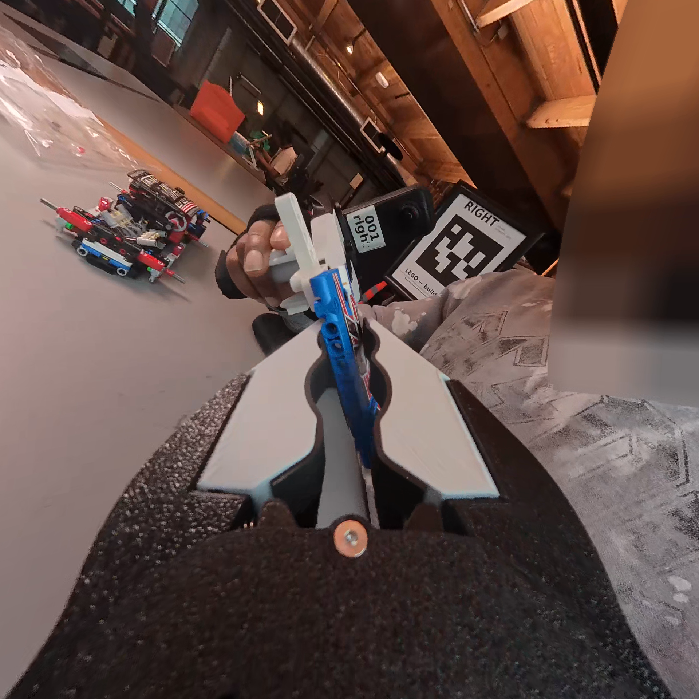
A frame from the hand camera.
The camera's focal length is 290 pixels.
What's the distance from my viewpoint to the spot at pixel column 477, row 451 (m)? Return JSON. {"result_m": 0.072}
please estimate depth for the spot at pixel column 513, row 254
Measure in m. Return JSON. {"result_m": 0.677}
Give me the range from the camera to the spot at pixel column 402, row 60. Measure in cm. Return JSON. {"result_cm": 316.5}
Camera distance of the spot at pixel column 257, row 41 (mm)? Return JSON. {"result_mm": 4999}
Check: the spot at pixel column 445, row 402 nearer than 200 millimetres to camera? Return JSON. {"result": true}
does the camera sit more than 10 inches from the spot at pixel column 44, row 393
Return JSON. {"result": false}
